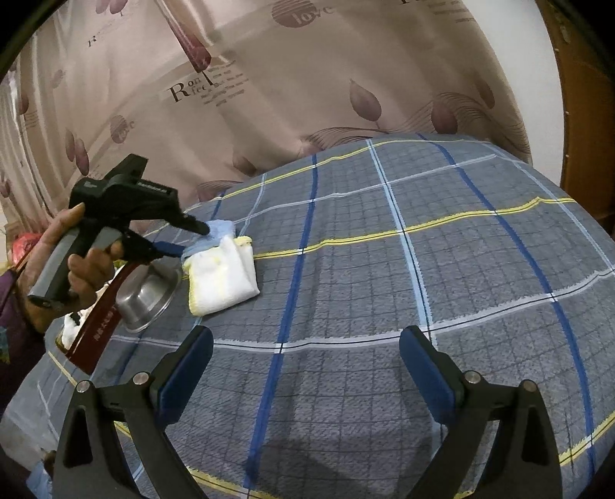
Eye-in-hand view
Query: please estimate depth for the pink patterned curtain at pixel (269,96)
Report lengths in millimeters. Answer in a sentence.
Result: In camera coordinates, the pink patterned curtain at pixel (269,96) has a depth of 365 mm.
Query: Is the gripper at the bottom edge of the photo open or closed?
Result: The gripper is open.
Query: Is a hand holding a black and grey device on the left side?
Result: Yes, it is.
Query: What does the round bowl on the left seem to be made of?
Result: Shiny metal
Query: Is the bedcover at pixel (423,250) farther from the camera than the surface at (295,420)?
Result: yes
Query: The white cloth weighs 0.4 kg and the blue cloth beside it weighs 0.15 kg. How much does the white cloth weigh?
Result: The white cloth weighs 0.4 kg.
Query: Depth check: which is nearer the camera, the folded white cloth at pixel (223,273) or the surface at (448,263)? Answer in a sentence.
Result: In the comparison between the folded white cloth at pixel (223,273) and the surface at (448,263), the closer to the camera is the surface at (448,263).
